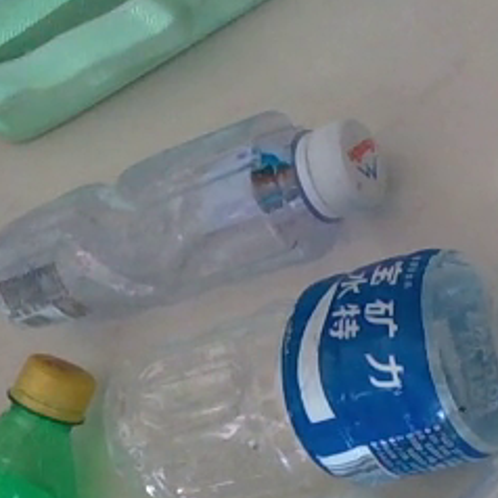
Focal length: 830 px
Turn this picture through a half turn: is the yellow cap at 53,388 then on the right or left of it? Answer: right
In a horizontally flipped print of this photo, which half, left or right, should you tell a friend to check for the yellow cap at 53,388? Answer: right
